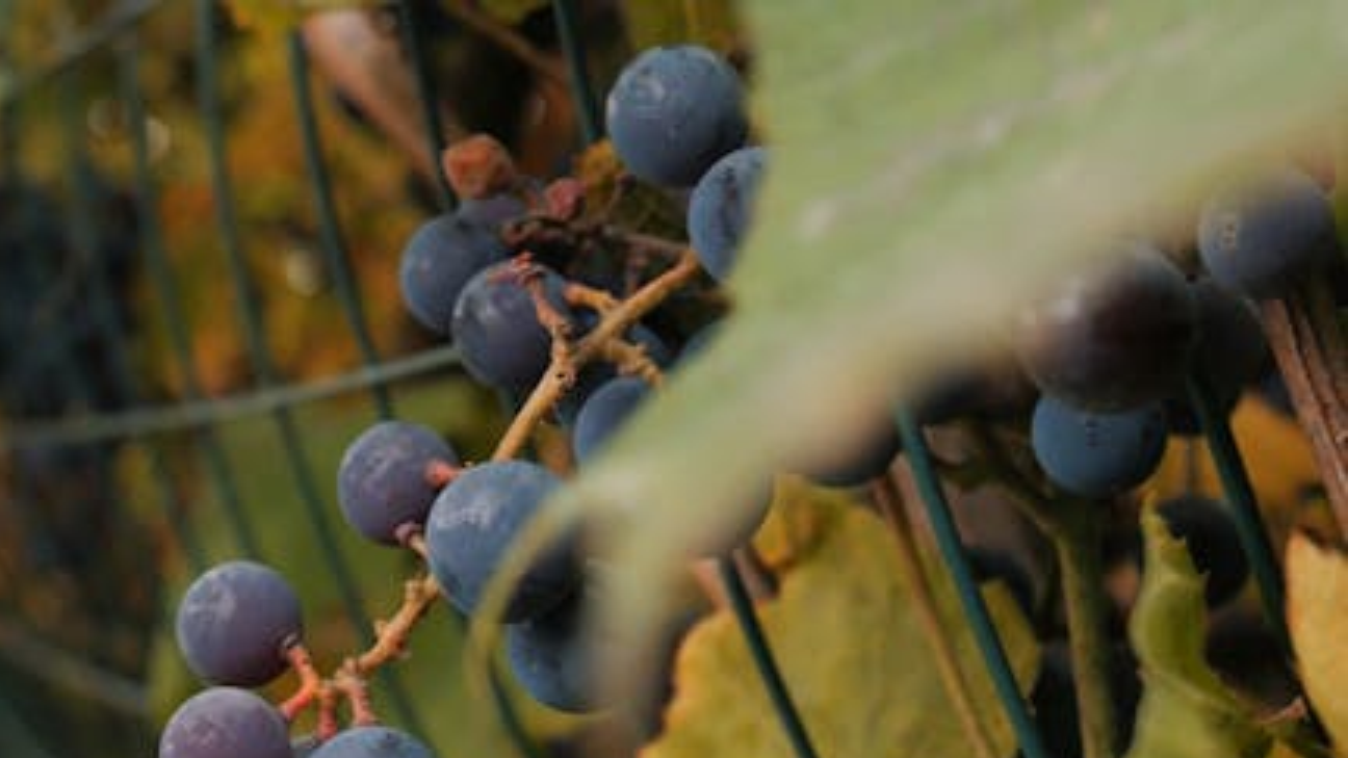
### I want to know how far the grape at [1112, 335] is from the camera. Measure in millimeters.
Close to 283 millimeters.

### Which is at a greater distance from the camera, the grape stem at [947, 653] or pixel [928, 226]?
The grape stem at [947, 653].

### Report the depth value at the yellow leaf at [840, 706]. Measure in millimeters.
That's 401 millimeters.

### Say which is more distant from the camera: pixel [344, 45] or pixel [1171, 644].
Farther: pixel [344, 45]

### Please verify whether the lens is less than 500 millimeters from pixel [1012, 179]. True or false?
true

### Find the real distance, not the image one, between the grape stem at [947, 653] and the yellow leaf at [840, 706]. Measure in millimeters.
It's about 27 millimeters.

